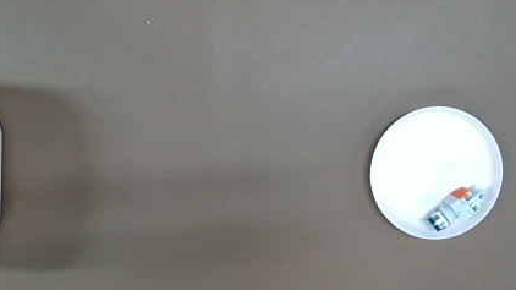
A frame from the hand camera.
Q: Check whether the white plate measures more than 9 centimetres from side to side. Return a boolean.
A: true
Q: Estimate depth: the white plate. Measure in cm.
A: 65.8
